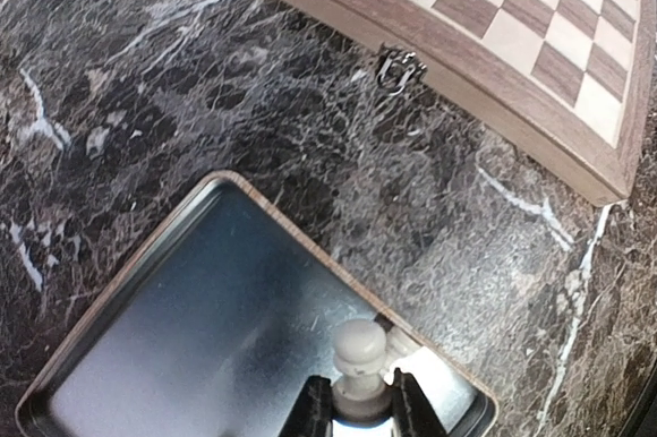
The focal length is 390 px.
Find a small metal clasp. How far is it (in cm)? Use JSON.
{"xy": [397, 71], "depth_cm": 19.5}
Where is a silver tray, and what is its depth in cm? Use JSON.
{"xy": [170, 352], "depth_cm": 14.6}
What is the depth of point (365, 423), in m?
0.079
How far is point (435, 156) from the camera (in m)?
0.188
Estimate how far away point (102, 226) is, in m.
0.155
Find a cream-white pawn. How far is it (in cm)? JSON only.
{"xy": [360, 346], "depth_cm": 7.7}
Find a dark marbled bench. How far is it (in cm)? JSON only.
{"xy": [170, 80], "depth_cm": 17.7}
